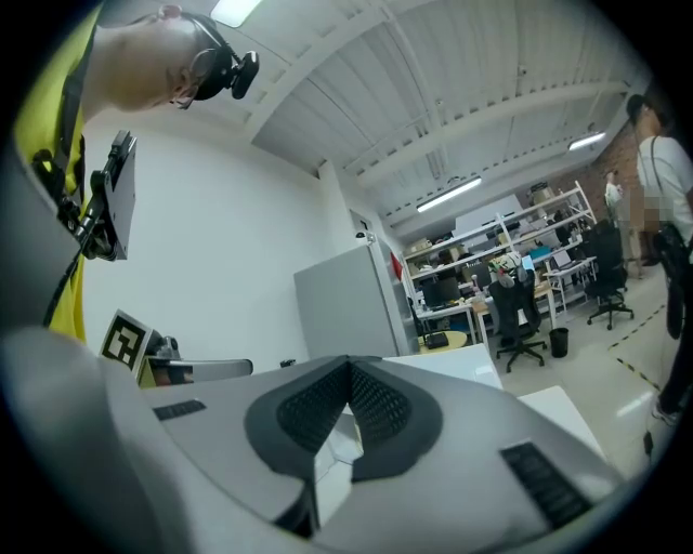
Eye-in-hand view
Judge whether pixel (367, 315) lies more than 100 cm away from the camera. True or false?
False.
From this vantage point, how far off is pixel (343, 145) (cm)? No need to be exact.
167
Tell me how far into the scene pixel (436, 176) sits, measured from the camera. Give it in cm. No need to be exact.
257
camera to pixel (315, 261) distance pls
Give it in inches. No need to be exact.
53
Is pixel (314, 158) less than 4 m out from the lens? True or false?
True.
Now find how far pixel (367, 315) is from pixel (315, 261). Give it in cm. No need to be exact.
76
